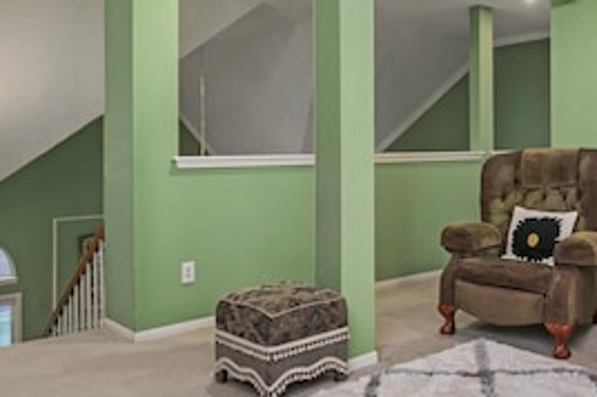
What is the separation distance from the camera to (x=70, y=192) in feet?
28.2

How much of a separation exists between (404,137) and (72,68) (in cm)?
410

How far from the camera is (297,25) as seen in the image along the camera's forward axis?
21.2 feet

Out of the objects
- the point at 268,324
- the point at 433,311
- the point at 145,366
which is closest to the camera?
the point at 268,324

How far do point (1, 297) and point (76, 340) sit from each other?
421 centimetres

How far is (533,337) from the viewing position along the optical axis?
13.0 ft

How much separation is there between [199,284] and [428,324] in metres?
1.44

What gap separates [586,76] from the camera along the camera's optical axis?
4.95 m

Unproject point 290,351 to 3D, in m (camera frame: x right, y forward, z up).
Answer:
(-0.02, 3.18, -0.67)

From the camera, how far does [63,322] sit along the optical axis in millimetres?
6403

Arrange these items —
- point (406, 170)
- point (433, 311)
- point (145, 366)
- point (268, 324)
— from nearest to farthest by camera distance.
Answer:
point (268, 324), point (145, 366), point (433, 311), point (406, 170)

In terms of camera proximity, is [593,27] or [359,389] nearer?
[359,389]

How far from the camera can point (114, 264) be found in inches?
176

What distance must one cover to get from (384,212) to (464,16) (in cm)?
206

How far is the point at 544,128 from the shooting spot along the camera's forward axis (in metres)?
7.75

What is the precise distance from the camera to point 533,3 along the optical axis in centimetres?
574

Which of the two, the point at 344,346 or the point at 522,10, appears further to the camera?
the point at 522,10

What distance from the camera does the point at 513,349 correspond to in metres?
3.70

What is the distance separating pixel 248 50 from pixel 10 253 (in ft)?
11.2

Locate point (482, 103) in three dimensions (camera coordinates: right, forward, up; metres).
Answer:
(1.61, 5.97, 0.83)

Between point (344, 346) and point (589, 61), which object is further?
point (589, 61)

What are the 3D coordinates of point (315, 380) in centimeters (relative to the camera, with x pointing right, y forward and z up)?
(10, 339, -86)

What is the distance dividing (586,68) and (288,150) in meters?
3.37
